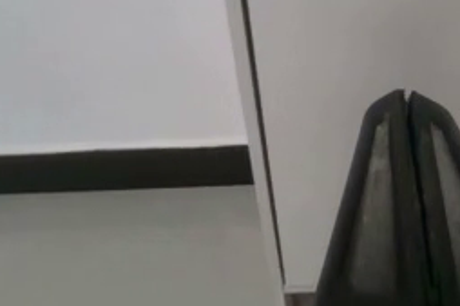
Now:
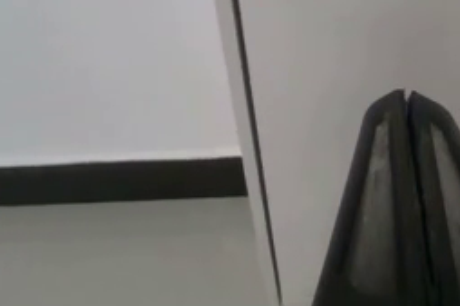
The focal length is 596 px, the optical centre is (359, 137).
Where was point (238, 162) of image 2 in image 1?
[244, 150]
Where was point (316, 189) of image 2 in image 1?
[319, 171]
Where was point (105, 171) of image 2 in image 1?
[110, 160]
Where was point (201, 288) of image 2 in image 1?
[206, 275]
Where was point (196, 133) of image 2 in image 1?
[199, 122]
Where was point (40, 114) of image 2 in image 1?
[46, 105]
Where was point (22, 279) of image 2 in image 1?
[29, 267]
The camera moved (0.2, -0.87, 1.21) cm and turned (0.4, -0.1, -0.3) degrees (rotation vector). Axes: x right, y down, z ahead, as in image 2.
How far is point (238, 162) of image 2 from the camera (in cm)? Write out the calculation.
Same point in image 1: (244, 150)
Lens distortion: small
Corrected for the turn = (244, 150) rotated by (-0.4, 0.1, 0.3) degrees = (245, 154)
Shift in y = 154 - 162 = -8 px, too small to triangulate
Estimated depth ≈ 77.2 cm
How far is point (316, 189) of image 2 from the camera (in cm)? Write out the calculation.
Same point in image 1: (319, 171)
Lens distortion: small
Corrected for the turn = (319, 171) rotated by (-0.4, 0.1, 0.3) degrees = (320, 175)
Shift in y = 175 - 189 = -14 px
Pixels from centre = 175 - 137 = 38 px
Depth = (focal length · move down - pixels from centre · move ahead) / shift = (596 · (-0.87) - 38 · 1.21) / (-14) = (-518.52 - 45.98) / (-14) = -564.5 / (-14) = 40.3 cm
